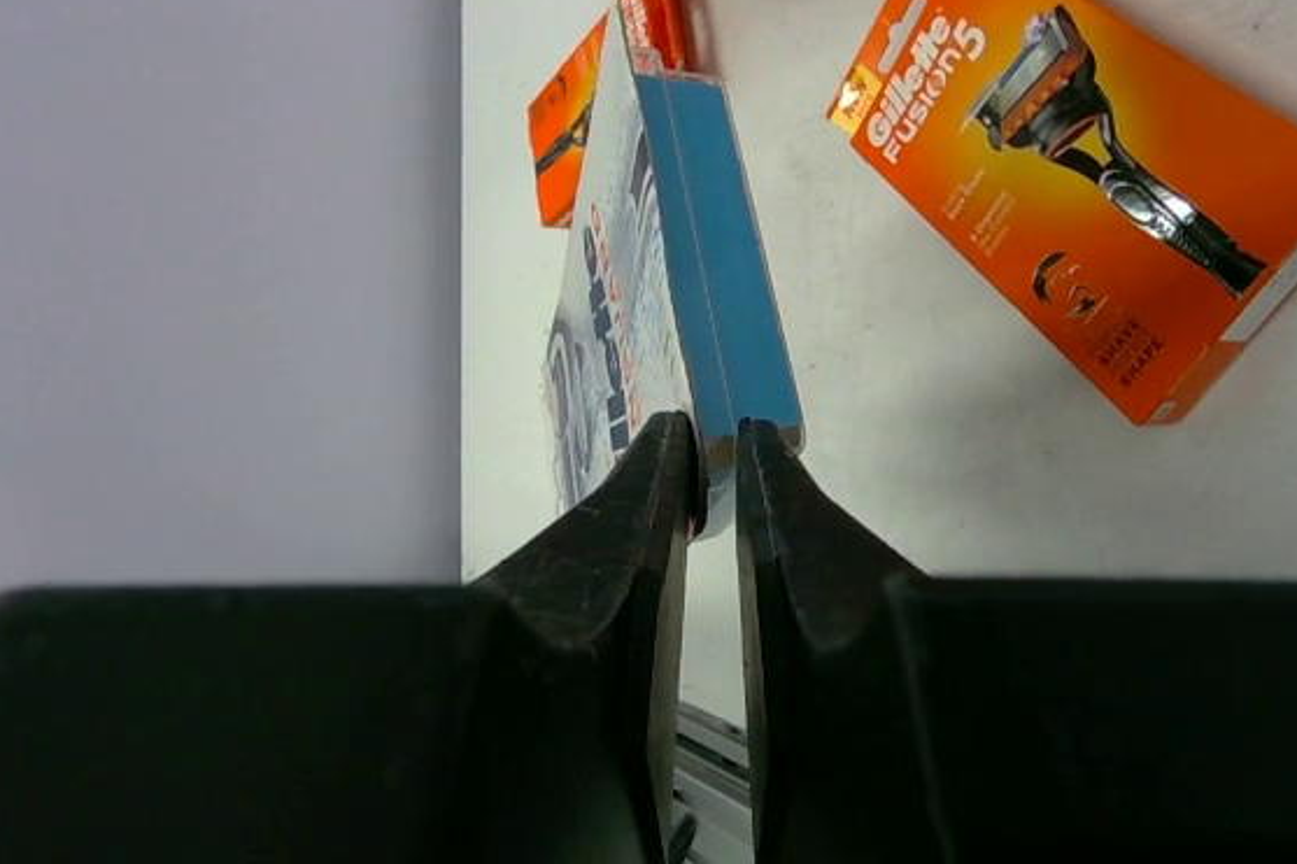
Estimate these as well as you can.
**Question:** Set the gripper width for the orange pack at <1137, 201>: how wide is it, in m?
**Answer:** 0.097 m

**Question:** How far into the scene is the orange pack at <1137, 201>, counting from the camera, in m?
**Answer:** 0.292 m

